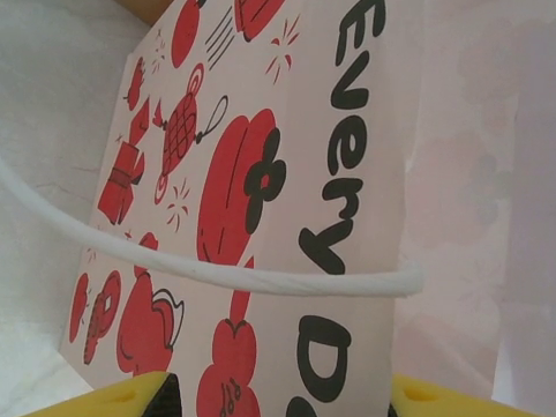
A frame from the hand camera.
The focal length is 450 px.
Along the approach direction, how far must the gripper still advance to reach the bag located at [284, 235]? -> about 0.9 in
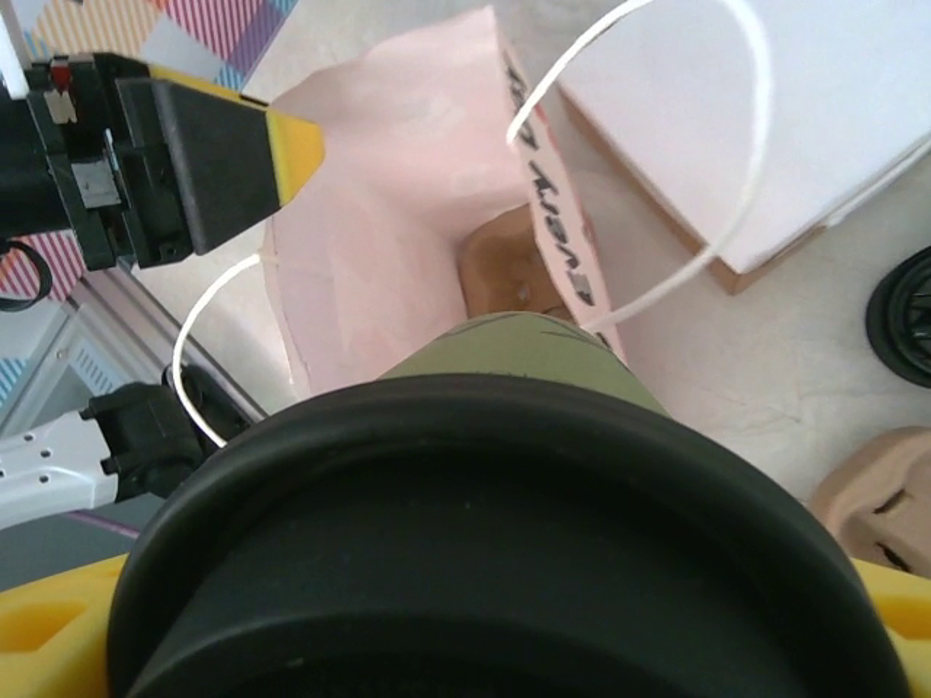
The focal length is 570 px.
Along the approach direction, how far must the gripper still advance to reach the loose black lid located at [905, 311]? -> about 9.9 in
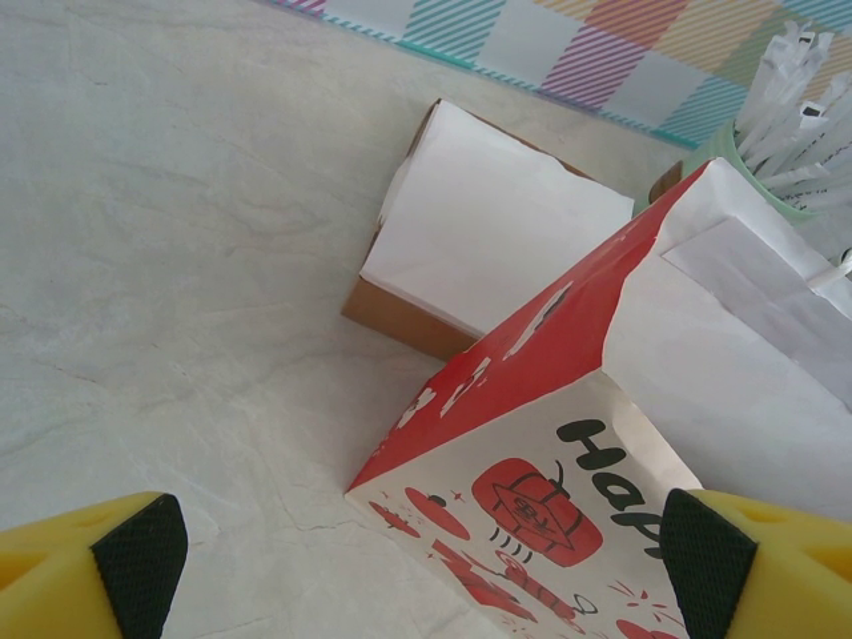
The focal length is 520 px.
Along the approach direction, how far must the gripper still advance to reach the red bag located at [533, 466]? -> about 2.3 in
